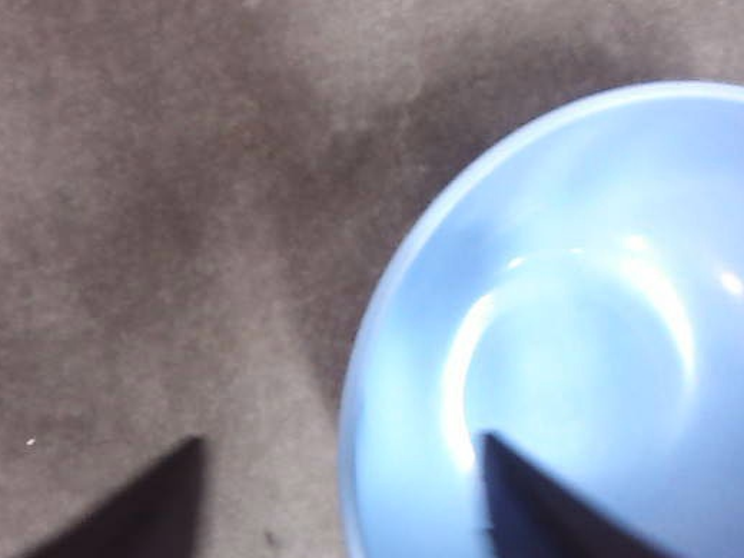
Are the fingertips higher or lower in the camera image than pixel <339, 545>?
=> higher
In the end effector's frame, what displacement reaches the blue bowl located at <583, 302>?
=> right: 5.9cm, then up: 1.2cm, then forward: 4.9cm
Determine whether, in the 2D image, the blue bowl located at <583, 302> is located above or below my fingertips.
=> above
